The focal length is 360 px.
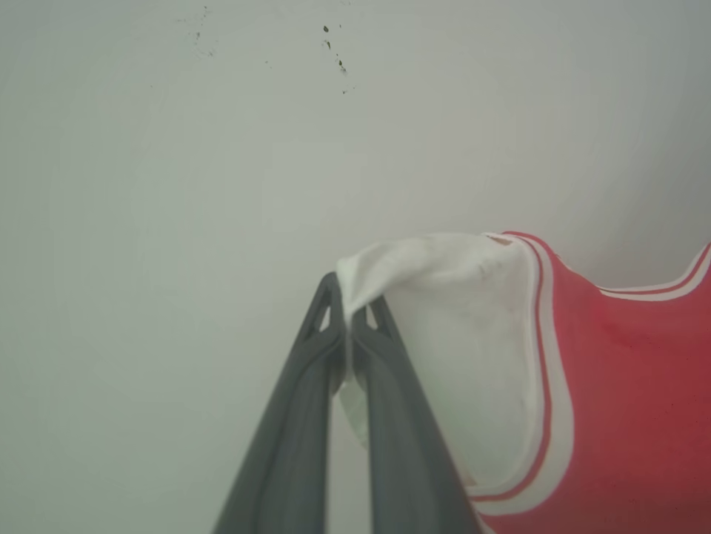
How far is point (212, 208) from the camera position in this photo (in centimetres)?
32.1

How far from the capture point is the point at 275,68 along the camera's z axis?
306 millimetres

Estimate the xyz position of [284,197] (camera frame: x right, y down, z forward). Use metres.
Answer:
(-0.065, -0.064, 0.331)

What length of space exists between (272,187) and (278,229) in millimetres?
39

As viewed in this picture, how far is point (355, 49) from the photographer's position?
0.318 metres

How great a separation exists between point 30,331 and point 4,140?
0.164 meters

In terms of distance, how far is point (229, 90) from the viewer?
0.303m

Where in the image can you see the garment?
(671, 386)

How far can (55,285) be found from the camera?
31.1 centimetres

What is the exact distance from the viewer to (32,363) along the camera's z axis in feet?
1.054

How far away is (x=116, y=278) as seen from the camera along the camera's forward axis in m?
0.319

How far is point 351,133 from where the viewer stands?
331mm

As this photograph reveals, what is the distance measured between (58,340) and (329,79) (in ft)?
1.104

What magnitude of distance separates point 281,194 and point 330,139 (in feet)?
0.225

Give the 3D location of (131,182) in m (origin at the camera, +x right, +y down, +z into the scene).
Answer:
(-0.190, -0.072, 0.305)

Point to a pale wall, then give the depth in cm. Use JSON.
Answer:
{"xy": [115, 185], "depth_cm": 30.3}
